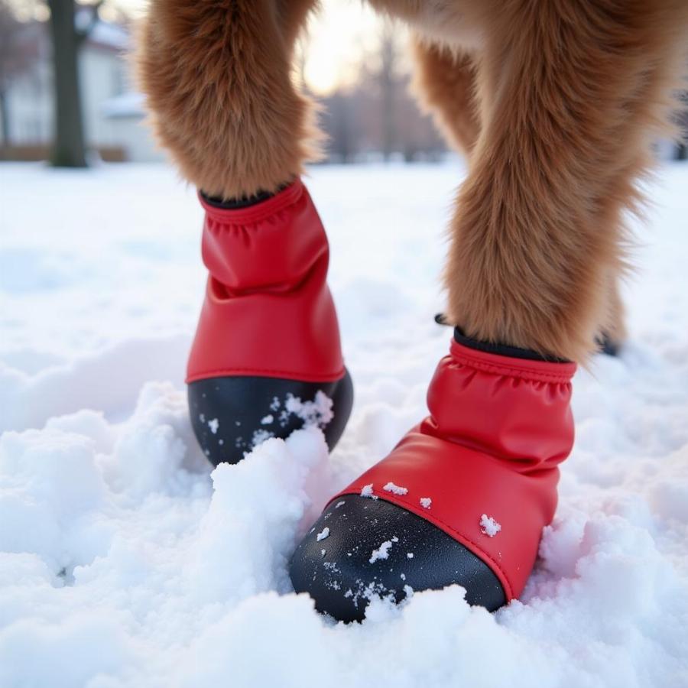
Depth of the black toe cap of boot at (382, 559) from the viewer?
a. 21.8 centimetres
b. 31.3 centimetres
b.
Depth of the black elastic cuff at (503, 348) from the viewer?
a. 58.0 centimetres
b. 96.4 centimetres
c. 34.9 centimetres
c.
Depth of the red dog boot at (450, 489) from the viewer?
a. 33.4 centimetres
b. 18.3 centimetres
a.
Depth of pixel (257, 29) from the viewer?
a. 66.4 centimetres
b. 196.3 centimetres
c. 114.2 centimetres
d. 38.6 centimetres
d.
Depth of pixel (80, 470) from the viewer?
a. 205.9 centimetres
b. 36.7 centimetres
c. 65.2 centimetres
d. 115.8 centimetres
b.
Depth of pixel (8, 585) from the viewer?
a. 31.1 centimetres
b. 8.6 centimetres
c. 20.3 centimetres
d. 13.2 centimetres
a.
